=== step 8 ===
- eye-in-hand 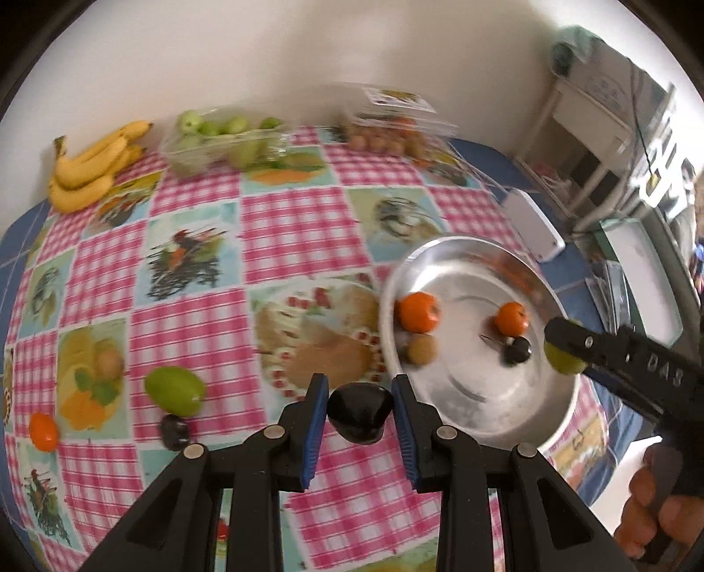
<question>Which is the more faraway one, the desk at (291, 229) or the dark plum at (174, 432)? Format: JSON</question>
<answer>{"result": "desk"}</answer>
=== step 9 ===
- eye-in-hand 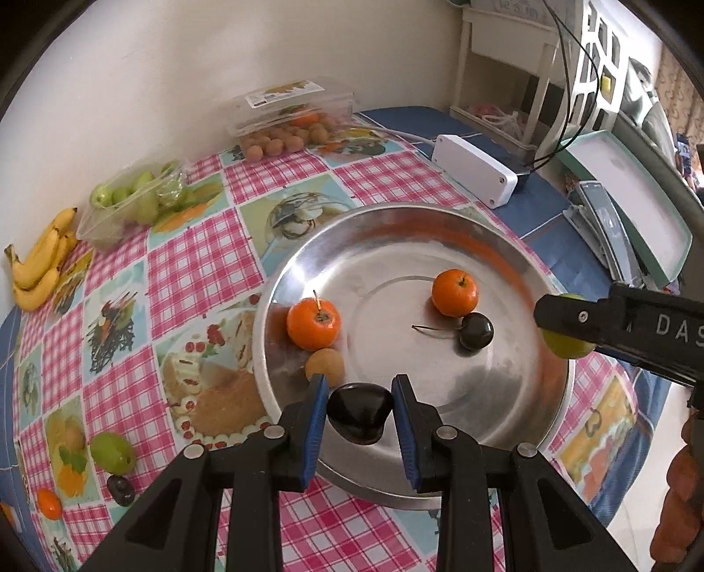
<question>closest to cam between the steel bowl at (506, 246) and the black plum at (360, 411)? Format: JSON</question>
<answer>{"result": "black plum"}</answer>
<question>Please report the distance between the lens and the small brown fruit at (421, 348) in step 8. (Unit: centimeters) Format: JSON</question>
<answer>{"result_cm": 21.1}</answer>
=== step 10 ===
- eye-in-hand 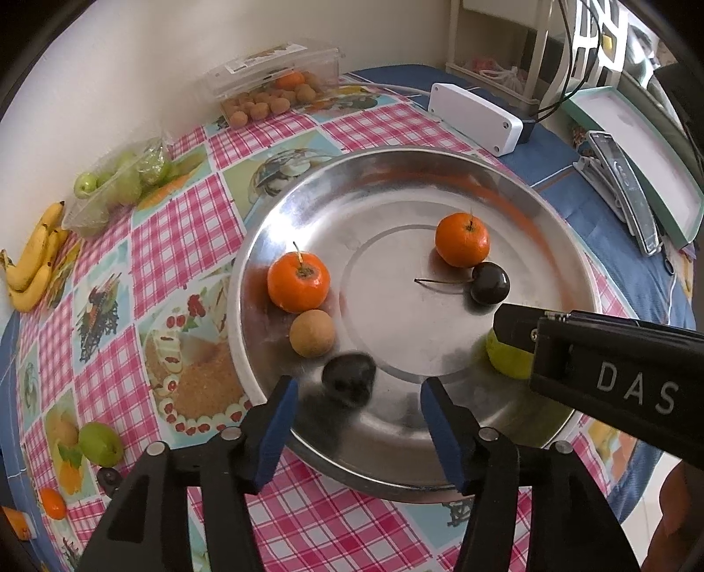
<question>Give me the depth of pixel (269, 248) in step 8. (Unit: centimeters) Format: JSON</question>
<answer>{"result_cm": 25.3}</answer>
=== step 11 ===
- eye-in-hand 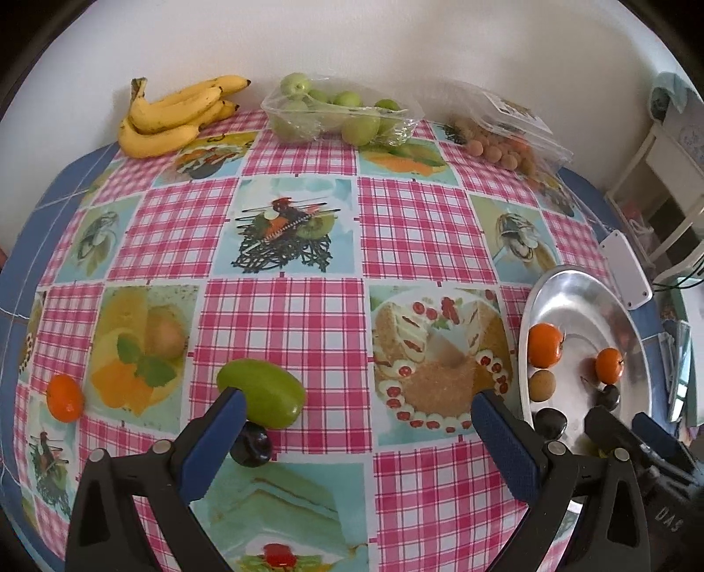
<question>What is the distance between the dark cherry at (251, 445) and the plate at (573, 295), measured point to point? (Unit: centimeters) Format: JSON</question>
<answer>{"result_cm": 30.8}</answer>
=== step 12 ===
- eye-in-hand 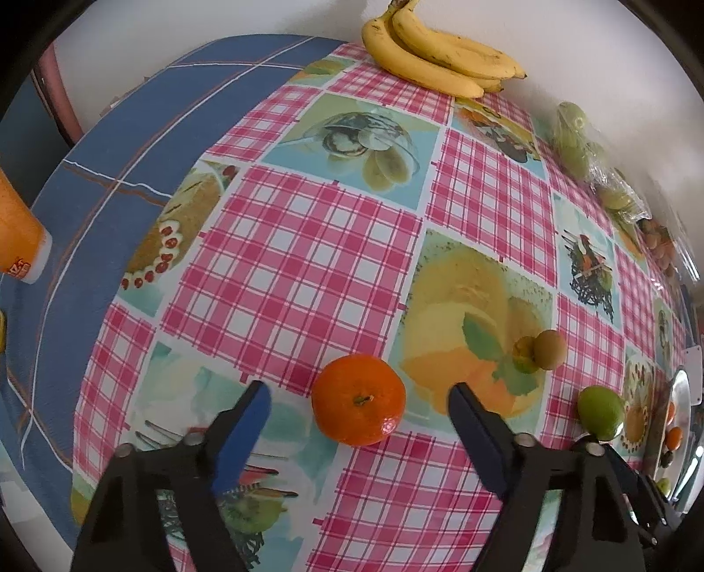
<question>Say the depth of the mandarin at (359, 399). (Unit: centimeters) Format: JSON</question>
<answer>{"result_cm": 9.7}</answer>
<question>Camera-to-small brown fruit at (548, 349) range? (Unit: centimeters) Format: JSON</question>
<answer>{"result_cm": 13.4}</answer>
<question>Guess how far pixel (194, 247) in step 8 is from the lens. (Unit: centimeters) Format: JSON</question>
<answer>{"result_cm": 23.7}</answer>
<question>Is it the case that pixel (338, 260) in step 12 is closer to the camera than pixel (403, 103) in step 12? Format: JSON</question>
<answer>{"result": true}</answer>
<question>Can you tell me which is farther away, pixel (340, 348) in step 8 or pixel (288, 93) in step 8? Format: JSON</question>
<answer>{"result": "pixel (288, 93) in step 8"}</answer>
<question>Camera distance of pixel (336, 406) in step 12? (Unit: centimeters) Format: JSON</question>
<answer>{"result_cm": 9.7}</answer>
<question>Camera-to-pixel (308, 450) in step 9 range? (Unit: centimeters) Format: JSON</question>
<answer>{"result_cm": 7.1}</answer>
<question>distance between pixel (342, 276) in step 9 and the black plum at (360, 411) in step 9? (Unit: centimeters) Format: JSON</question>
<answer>{"result_cm": 13.7}</answer>
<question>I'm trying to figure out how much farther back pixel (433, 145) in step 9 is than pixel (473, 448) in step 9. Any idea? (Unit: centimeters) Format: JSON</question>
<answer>{"result_cm": 24.7}</answer>
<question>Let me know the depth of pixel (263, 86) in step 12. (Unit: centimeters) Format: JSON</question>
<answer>{"result_cm": 19.5}</answer>
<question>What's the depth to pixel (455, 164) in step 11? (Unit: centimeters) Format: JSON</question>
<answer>{"result_cm": 29.4}</answer>
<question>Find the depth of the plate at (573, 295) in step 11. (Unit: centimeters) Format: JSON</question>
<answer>{"result_cm": 21.4}</answer>
